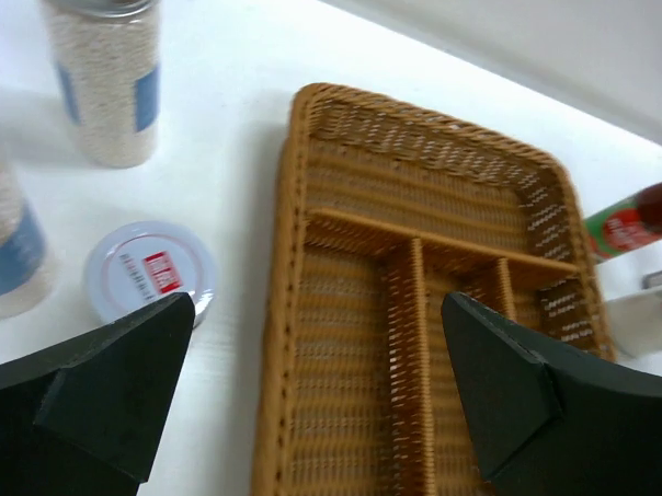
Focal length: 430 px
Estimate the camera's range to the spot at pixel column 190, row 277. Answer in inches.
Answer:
Close to 8.5 inches.
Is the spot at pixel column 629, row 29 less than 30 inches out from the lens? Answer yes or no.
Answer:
yes
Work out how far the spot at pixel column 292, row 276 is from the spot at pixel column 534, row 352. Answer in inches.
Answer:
Just about 7.9 inches.
